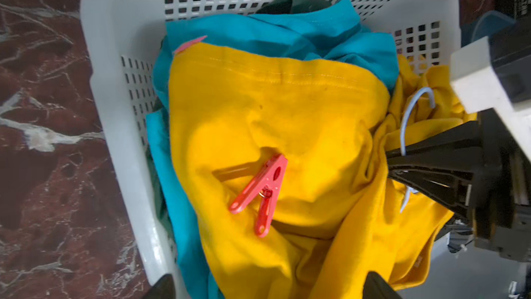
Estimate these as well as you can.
The up/down offset of the turquoise t-shirt at pixel (279, 34) from the tool axis, in the gripper frame, is 6.7 cm up.
Seen from the wrist camera, the dark green t-shirt at pixel (288, 0) is offset from the fingertips by 1.7 cm right.
The off-center distance of the turquoise t-shirt at pixel (279, 34) from the gripper centerline is 0.9 cm right.
Moving straight along its axis, the tool tip reaches the level of the dark green t-shirt at pixel (288, 0) after 18.6 cm.
The up/down offset of the dark green t-shirt at pixel (288, 0) from the tool axis, in the gripper frame, is 9.1 cm up.
To be level with the turquoise t-shirt at pixel (279, 34), the gripper must still advance 17.7 cm.
